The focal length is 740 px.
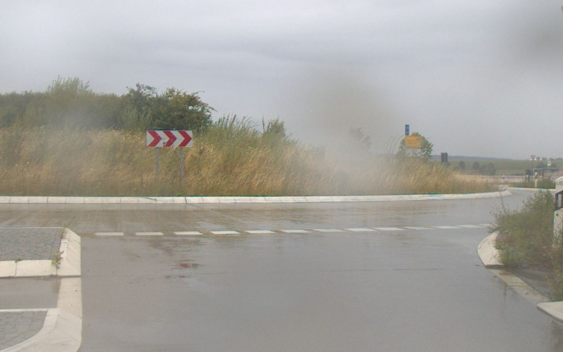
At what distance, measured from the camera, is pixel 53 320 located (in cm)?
609

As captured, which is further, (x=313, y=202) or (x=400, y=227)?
(x=313, y=202)

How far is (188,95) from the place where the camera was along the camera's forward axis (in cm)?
4043

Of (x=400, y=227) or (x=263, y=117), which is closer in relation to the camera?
(x=400, y=227)

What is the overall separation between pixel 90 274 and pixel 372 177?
20.4m

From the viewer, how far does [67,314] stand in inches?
256

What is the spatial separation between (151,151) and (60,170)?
11.5 ft

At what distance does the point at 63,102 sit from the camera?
37.1 metres

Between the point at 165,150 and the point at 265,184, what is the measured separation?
3.48 m

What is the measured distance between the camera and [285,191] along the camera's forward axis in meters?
24.0

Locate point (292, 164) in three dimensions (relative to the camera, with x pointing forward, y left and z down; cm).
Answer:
(2787, -40, -43)

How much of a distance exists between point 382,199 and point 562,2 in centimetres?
1363

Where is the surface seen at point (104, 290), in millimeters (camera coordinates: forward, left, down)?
(8339, 2021, 1249)

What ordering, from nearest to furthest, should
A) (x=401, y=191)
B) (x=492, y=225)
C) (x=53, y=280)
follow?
(x=53, y=280)
(x=492, y=225)
(x=401, y=191)

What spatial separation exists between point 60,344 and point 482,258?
7.52m

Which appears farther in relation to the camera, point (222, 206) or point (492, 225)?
point (222, 206)

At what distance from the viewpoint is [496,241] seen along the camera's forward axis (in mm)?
12537

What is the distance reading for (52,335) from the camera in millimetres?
5640

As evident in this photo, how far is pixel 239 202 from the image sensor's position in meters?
21.8

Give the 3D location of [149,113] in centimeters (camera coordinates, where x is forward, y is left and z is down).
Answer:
(3749, 675, -303)

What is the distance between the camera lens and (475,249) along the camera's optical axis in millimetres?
12386

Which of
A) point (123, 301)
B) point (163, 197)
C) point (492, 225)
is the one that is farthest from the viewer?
point (163, 197)

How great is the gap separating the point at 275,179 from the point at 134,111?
14.9 m
